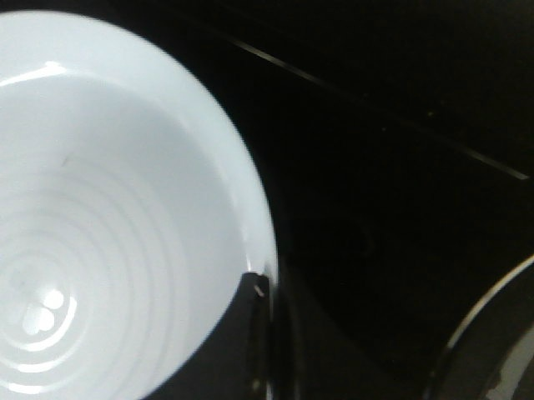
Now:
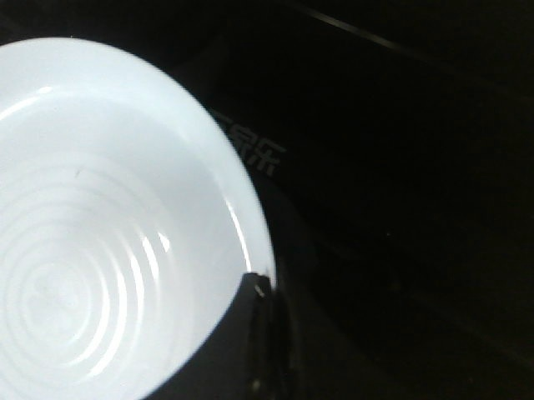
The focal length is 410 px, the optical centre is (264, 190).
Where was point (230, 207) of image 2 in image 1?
moved
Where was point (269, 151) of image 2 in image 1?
out of view
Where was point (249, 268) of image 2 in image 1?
moved
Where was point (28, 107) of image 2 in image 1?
out of view
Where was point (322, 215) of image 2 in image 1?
out of view
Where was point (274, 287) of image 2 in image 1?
on the gripper
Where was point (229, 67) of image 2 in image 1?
out of view
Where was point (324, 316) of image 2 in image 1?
on the gripper
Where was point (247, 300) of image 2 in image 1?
on the gripper
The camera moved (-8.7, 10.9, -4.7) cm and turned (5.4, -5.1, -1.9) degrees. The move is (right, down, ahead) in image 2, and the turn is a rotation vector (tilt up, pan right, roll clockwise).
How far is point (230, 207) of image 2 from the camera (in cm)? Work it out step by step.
In image 1: it moved, so can't triangulate
Estimated depth ≈ 12.6 cm
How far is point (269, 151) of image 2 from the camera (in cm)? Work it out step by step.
In image 1: out of view, so can't triangulate
Estimated depth ≈ 18.7 cm
